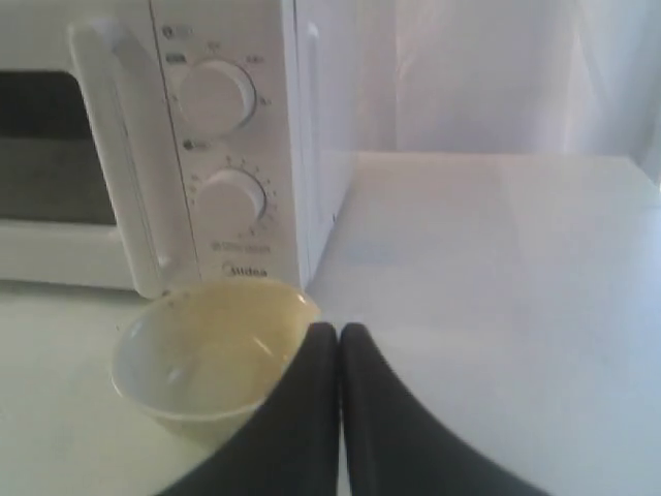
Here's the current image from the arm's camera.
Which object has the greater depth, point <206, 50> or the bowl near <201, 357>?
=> The bowl near <201, 357>
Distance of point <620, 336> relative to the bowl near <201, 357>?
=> 12 inches
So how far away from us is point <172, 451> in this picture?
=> 12 inches
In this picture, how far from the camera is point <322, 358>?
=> 4 inches
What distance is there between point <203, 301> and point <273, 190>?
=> 4 inches
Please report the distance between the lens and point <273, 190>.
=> 14 inches
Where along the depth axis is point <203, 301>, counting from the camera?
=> 14 inches
